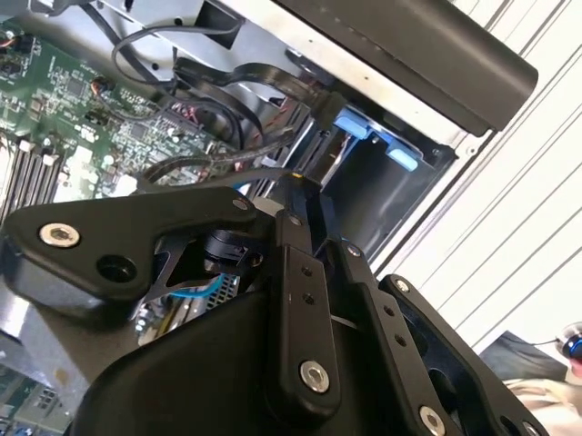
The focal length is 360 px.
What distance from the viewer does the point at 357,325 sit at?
0.312ft

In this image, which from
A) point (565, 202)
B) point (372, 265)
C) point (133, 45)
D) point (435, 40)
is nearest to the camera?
point (435, 40)

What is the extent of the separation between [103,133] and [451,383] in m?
0.329

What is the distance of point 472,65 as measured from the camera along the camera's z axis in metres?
0.153

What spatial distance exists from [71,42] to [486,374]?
36.5 centimetres

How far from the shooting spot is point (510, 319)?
42.3cm

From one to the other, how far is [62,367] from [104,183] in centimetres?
31.3

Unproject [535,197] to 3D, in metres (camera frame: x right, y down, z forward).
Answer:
(0.242, -0.019, 0.351)

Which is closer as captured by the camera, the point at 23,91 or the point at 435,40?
the point at 435,40

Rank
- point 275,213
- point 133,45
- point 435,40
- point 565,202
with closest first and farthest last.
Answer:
point 275,213 → point 435,40 → point 133,45 → point 565,202

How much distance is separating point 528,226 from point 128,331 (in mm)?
406

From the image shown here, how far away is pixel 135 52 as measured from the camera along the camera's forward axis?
30.1cm

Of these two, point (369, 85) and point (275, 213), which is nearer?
point (275, 213)

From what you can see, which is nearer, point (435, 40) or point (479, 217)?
point (435, 40)

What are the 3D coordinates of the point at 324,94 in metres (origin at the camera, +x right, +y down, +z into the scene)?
(0.013, -0.046, 0.135)

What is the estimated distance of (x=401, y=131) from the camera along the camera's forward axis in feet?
0.586

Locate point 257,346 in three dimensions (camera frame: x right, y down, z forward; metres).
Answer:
(-0.007, 0.027, 0.075)

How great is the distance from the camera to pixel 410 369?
7.8cm

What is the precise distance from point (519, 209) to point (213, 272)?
1.171 feet

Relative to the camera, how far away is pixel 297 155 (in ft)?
0.640

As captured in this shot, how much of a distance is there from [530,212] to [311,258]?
350 mm

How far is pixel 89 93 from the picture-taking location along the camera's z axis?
30.5cm

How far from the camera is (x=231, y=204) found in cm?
11.0
